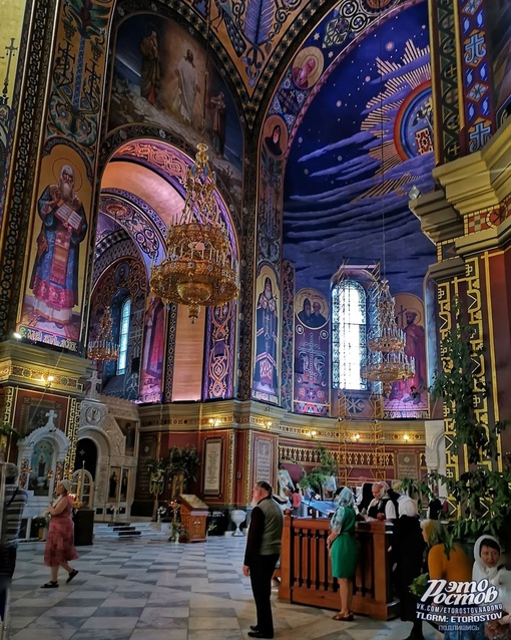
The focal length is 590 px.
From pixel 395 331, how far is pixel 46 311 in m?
10.2

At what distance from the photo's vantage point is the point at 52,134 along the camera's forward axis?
1288 cm

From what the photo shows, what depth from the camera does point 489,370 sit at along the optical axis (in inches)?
211

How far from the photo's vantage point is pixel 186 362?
62.6 ft

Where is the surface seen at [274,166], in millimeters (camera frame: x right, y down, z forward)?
(635, -5268, 20266)

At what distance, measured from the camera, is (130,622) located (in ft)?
18.1

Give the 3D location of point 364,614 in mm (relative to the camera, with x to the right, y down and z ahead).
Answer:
(1131, 3058, 6152)

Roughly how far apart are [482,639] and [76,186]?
40.4ft

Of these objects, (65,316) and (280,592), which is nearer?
(280,592)

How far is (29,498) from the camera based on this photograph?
1157cm

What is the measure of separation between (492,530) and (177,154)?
14.8 meters

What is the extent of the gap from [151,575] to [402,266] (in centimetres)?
1643

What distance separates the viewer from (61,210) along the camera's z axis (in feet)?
42.3

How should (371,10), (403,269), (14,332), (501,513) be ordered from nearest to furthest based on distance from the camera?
(501,513) → (14,332) → (371,10) → (403,269)

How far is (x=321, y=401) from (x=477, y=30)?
15944mm

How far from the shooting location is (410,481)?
221 inches

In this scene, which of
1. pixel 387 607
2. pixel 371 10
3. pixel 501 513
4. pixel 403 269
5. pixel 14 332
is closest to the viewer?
pixel 501 513

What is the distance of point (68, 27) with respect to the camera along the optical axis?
44.3ft

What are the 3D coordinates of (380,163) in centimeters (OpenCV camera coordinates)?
(467, -588, 2217)

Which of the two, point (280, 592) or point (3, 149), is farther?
point (3, 149)

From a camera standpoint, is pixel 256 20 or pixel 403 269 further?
pixel 403 269

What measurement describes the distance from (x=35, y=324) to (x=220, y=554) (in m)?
5.90

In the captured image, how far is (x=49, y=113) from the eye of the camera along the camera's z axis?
1288 centimetres
